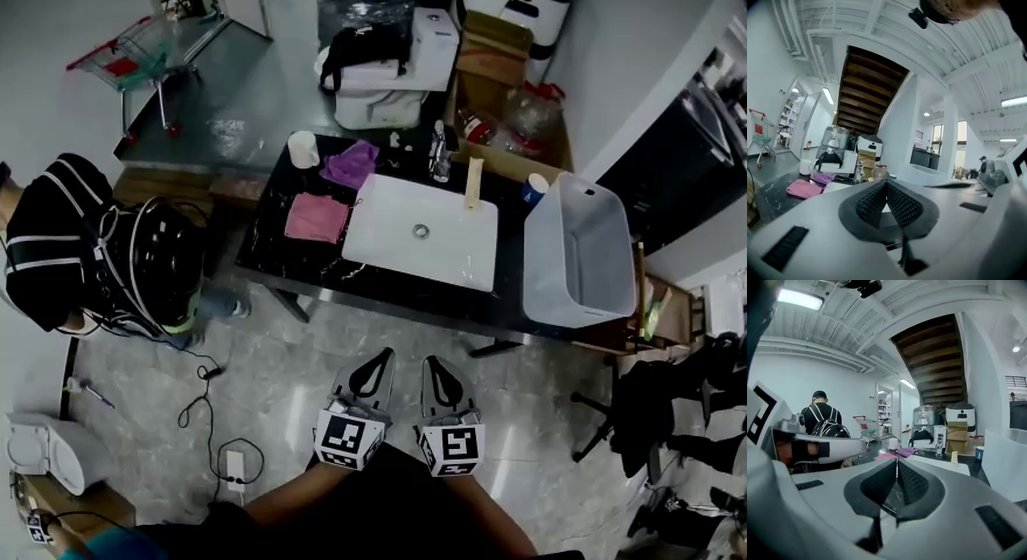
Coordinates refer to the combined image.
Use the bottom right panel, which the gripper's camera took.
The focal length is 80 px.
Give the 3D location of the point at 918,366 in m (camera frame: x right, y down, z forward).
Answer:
(0.746, -1.303, 1.686)

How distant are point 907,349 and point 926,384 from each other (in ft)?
3.498

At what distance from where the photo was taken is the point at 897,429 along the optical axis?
9.922 ft

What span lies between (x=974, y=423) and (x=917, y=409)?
1147mm

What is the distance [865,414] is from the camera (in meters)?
2.490

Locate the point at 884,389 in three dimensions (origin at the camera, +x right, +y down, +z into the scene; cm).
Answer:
(-11.7, -125.8, 325.3)

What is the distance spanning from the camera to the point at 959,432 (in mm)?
929

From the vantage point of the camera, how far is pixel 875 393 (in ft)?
8.985

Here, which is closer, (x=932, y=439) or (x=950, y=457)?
(x=950, y=457)

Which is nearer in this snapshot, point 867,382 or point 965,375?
point 965,375

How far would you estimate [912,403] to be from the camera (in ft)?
16.193

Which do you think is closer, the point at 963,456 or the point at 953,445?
the point at 963,456

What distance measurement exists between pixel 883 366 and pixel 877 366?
8.19 inches

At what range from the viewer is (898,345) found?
1.353m

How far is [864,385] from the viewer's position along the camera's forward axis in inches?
95.26

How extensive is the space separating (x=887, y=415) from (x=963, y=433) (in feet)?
17.189

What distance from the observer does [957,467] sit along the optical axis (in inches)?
14.43

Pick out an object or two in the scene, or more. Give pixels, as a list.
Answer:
- ceiling light (800, 299)
